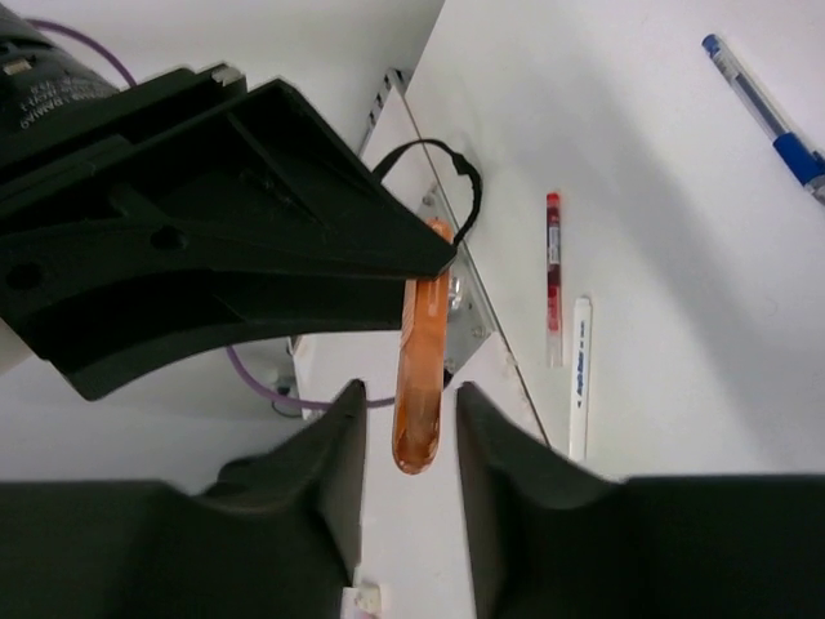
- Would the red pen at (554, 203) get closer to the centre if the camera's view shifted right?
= yes
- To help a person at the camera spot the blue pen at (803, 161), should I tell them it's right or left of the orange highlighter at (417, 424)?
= right
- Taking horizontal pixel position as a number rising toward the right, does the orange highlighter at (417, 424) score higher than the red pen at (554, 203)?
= no
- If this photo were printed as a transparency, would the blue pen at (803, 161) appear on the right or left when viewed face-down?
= left
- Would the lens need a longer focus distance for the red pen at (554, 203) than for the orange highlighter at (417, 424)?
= yes
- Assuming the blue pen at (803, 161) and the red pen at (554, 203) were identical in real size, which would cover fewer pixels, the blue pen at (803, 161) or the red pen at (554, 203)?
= the red pen
